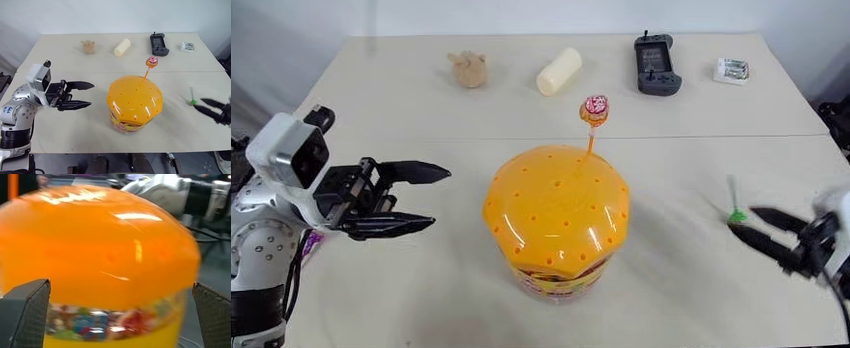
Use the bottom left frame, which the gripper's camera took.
- nearer item, the spot at pixel (161, 189) vs the spot at pixel (41, 307): spot at pixel (41, 307)
- the spot at pixel (208, 217) or the spot at pixel (211, 325) farther away: spot at pixel (208, 217)
- depth order the spot at pixel (40, 342) vs the spot at pixel (189, 199) - farther: spot at pixel (189, 199)
- camera-to-spot at pixel (104, 336) distance (meters): 0.153
- the spot at pixel (189, 199) / the spot at pixel (41, 307) distance (meters): 0.403
